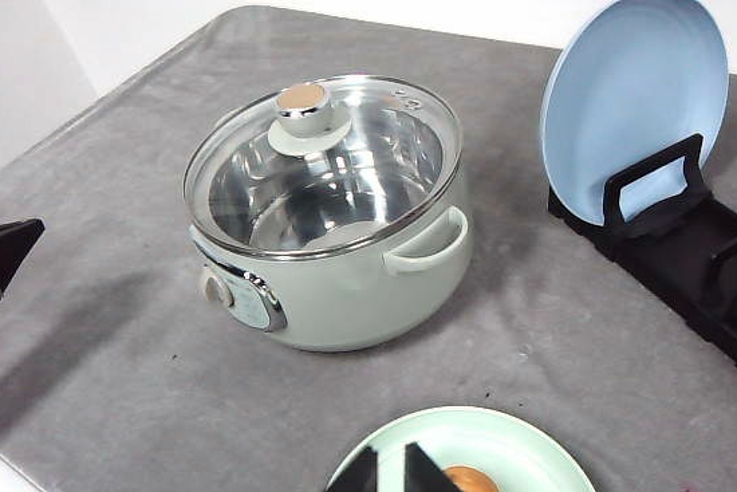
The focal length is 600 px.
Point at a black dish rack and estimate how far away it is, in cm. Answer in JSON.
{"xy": [721, 268], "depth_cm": 47.6}
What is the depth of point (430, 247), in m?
0.471
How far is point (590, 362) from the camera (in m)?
0.505
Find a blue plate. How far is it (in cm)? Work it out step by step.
Position in the image: (638, 83)
Edge pixels: (543, 153), (723, 43)
Span in the image = √((723 - 543)² + (153 - 43)²) = 211 px
True span ≈ 18.8 cm
Distance from the camera = focal length · true span / span in the image = 600 · 18.8 / 211 = 53.5 cm
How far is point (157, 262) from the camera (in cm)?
67.0
